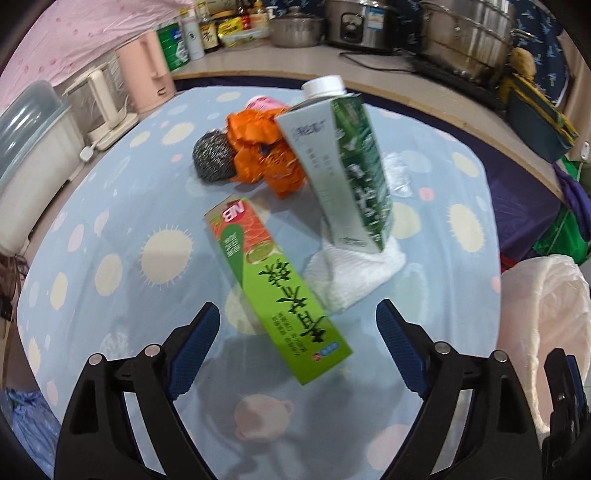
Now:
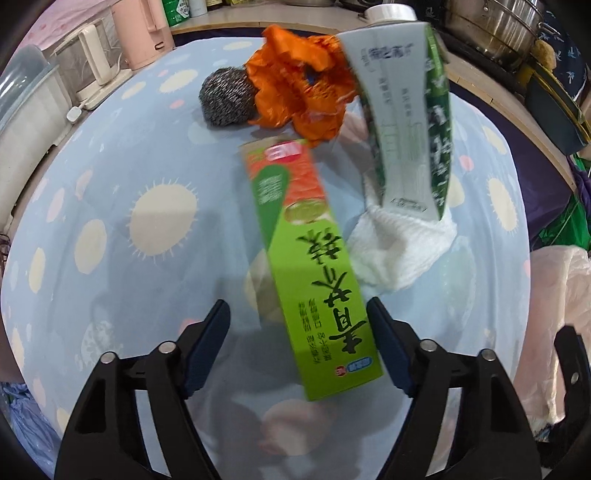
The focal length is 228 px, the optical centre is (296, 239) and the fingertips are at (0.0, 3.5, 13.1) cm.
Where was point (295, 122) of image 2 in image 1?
[266, 179]
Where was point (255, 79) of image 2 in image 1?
[234, 142]
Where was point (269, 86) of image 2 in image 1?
[245, 148]
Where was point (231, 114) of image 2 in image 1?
[217, 172]
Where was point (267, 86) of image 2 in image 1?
[243, 149]
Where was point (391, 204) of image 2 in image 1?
[340, 242]
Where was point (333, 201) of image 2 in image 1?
[294, 242]
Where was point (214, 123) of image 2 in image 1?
[205, 179]
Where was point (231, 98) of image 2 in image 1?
[216, 160]
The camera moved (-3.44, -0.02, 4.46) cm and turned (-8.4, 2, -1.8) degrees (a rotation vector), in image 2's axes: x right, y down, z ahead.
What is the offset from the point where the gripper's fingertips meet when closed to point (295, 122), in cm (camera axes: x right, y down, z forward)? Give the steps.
Match in image 1: (266, 179)
Lens distortion: small
Without the rotation = (266, 179) rotated by (8.4, -2, 1.8) degrees = (259, 140)
Shift in x = 259 - 295 = -36 px
Pixels from centre = 259 - 296 = -37 px
Depth = (focal length · move right - pixels from centre · move ahead) / shift = (228 · (-3.44) - (-37) · 4.46) / (-36) = (-784.32 - (-165.02)) / (-36) = -619.3 / (-36) = 17.2 cm
Right of the camera ≈ 0.0 cm
Down from the camera ≈ -9.8 cm
From the fingertips = (right, down, depth) - fingertips = (0.0, -9.8, 17.2) - (0.0, 3.5, 13.1) = (0.0, -13.3, 4.1) cm
Between the fingers? no
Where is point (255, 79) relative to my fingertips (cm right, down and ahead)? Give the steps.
Match in image 1: (234, 142)
Lens distortion: large, but it mostly cancels out here
Without the rotation = (234, 142) rotated by (8.4, -2, 1.8) degrees = (224, 96)
Shift in x = 224 - 255 = -31 px
Pixels from centre = 224 - 296 = -72 px
Depth = (focal length · move right - pixels from centre · move ahead) / shift = (228 · (-3.44) - (-72) · 4.46) / (-31) = (-784.32 - (-321.12)) / (-31) = -463.2 / (-31) = 14.9 cm
Right of the camera ≈ -3.3 cm
Down from the camera ≈ -13.0 cm
From the fingertips = (right, down, depth) - fingertips = (-3.3, -13.0, 14.9) - (0.0, 3.5, 13.1) = (-3.3, -16.5, 1.8) cm
Between the fingers? no
